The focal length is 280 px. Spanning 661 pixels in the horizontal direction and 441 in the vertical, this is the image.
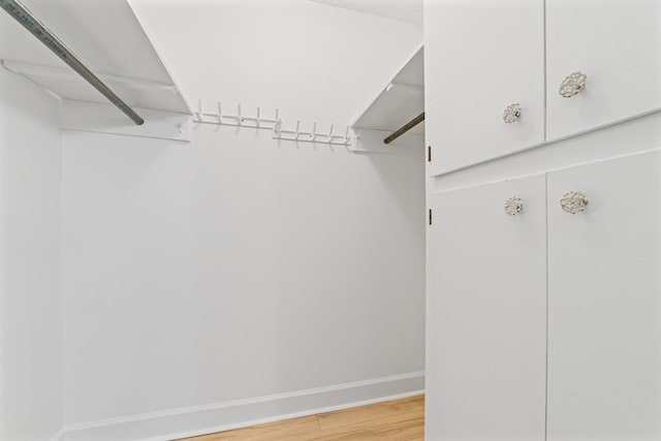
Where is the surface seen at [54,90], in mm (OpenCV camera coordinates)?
(-1276, -601, 1293)

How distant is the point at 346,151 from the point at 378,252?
28.3 inches

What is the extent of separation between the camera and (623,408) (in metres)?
0.50

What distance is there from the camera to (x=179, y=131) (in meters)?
1.55

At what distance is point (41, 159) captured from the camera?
49.3 inches

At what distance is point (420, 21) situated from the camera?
2.05m

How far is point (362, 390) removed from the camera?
182 centimetres

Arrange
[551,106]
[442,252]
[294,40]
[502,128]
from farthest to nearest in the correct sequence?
[294,40], [442,252], [502,128], [551,106]

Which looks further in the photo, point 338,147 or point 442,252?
point 338,147

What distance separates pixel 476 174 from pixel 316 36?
1.57m

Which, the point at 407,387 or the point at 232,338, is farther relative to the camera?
the point at 407,387

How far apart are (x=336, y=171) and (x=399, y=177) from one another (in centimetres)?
47

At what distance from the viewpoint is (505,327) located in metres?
0.73

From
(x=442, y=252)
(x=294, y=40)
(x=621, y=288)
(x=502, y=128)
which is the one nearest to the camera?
(x=621, y=288)

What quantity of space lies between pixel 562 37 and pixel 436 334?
89cm

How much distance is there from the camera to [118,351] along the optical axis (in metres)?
1.44

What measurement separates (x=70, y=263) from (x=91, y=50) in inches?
39.3

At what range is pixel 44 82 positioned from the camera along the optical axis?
1208 mm

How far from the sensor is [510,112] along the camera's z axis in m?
0.70

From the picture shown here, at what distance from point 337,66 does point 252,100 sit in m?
0.63

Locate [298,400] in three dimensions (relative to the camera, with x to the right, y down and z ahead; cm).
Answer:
(-19, 109, 170)

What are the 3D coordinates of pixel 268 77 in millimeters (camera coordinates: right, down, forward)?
(-389, -886, 1741)

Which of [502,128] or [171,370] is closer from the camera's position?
[502,128]
